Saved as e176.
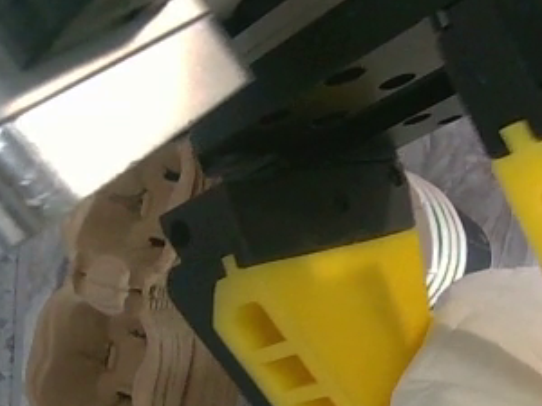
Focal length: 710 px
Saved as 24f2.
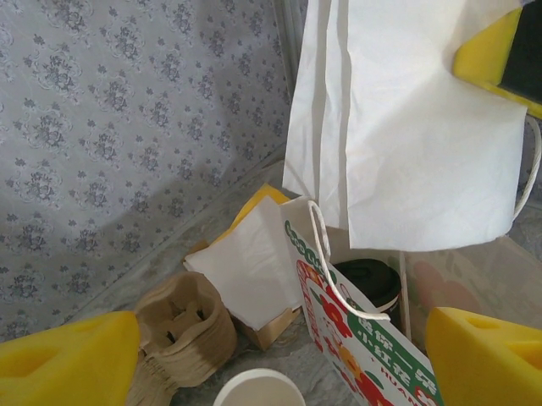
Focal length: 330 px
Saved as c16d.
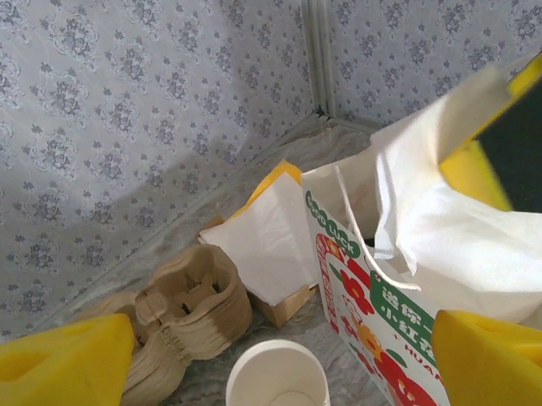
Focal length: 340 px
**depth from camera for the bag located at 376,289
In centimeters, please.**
26 centimetres.

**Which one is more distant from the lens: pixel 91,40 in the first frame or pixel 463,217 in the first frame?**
Pixel 463,217 in the first frame.

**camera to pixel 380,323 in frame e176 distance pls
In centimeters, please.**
15 centimetres.

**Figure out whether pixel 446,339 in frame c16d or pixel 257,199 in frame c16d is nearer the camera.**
Pixel 446,339 in frame c16d.

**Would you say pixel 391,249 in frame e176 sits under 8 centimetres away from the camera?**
No.

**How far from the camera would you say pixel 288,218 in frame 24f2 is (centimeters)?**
31 centimetres.

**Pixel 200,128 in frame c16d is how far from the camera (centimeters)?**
69 centimetres.

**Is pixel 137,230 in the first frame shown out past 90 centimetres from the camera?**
No.

